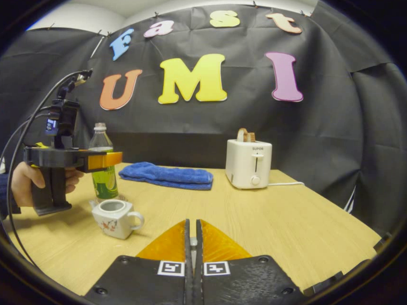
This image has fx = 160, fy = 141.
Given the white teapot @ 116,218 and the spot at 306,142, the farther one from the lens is the spot at 306,142.
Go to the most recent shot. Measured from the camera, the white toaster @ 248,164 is 18 inches away.
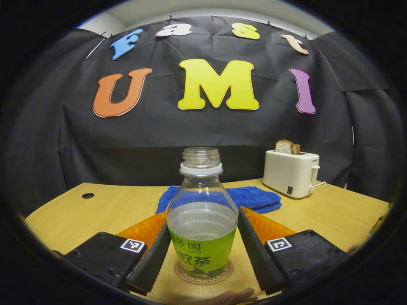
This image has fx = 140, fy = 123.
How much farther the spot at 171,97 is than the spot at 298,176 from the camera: 6 inches.
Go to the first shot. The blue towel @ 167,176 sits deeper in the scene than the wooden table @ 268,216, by 8 inches.
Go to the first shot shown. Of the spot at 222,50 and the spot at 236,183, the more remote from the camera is the spot at 222,50.
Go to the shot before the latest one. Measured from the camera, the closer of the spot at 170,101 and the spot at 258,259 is the spot at 258,259.
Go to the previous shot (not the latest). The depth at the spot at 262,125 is 25 inches.
